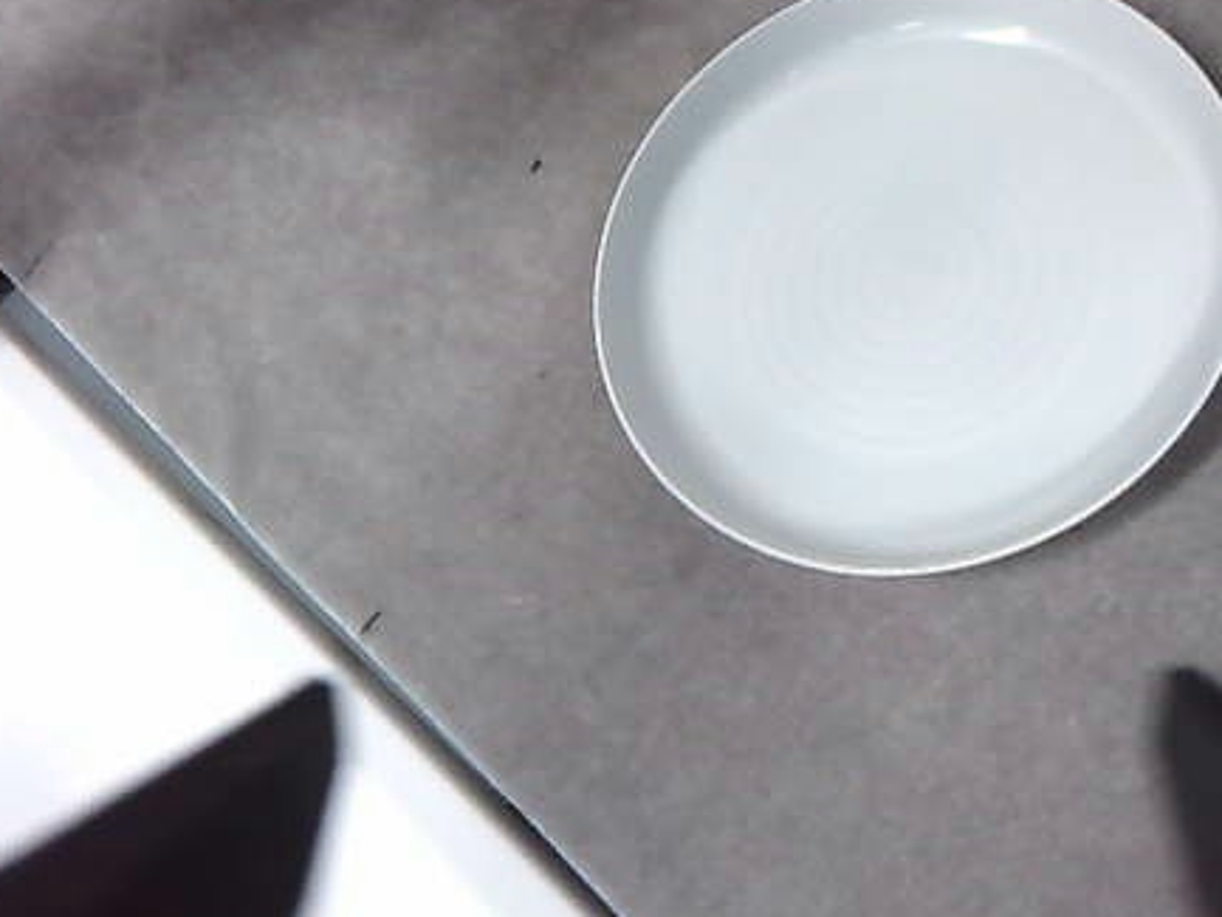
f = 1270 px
Does the plate have a width larger than 9.3 centimetres? (yes/no)
Yes.
Say the depth of the plate.
36.3 centimetres.
